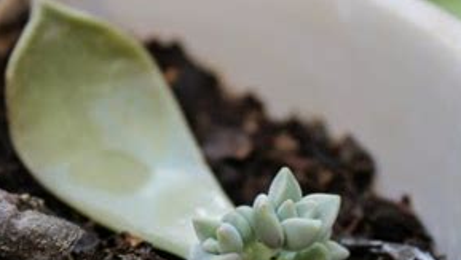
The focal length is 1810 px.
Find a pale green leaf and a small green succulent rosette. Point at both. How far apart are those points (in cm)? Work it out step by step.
Pale green leaf: at (106, 130), depth ≈ 22.1 cm
Small green succulent rosette: at (271, 244), depth ≈ 18.7 cm
Gap across the image ≈ 2.4 cm
Depth gap = 22.1 - 18.7 = 3.4 cm
Straight-line distance = √(gap across the image² + depth gap²) = √(2.4² + 3.4²) = 4.2 cm
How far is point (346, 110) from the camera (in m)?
0.228
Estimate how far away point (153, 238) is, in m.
0.199
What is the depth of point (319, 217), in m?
0.188
